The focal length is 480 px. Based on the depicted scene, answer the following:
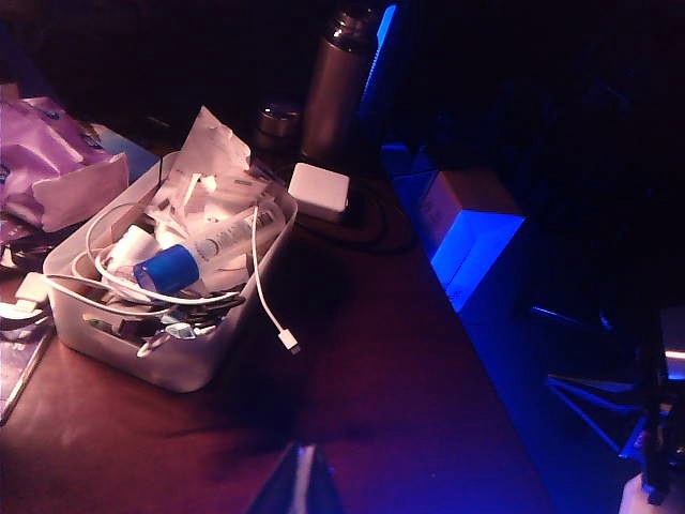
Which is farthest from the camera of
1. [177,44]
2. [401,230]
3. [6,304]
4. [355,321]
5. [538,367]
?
[538,367]

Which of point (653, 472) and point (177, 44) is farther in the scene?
point (177, 44)

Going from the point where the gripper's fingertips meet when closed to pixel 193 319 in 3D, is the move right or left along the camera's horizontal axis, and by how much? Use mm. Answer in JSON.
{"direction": "left", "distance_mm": 114}

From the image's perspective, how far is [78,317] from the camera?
0.390 metres

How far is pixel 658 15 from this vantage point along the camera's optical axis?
60.52 inches

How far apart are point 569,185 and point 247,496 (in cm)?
188.4

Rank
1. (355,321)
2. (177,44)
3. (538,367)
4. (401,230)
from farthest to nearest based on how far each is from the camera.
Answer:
(538,367) → (177,44) → (401,230) → (355,321)

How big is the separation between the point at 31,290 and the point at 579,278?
1.963 meters

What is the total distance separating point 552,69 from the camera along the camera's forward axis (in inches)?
66.73

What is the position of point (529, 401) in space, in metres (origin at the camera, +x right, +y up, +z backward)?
(0.543, -0.436, -1.491)

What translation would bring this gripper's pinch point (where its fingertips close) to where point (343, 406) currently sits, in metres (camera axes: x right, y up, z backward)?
(0.001, -0.104, -0.371)

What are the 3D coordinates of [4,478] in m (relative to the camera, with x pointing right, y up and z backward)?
(-0.250, -0.159, -0.349)

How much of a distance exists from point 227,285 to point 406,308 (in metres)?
0.226

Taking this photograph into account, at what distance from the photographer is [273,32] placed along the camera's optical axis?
0.895 metres

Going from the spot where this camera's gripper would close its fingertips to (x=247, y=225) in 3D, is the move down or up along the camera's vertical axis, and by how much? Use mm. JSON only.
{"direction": "up", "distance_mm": 70}

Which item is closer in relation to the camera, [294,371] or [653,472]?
[653,472]

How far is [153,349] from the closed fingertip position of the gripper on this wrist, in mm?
302

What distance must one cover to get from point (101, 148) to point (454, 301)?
58.0 centimetres

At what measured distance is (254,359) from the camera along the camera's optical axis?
0.474 metres

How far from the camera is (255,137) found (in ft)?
2.296

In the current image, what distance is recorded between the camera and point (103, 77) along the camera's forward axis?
0.698m

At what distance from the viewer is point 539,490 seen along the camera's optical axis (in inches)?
18.26

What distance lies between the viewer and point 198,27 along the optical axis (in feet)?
2.791

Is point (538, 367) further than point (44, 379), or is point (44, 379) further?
point (538, 367)

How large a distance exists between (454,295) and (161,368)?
54.0 cm

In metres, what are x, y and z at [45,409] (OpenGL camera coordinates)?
(-0.244, -0.121, -0.389)

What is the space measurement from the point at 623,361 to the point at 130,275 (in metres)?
1.767
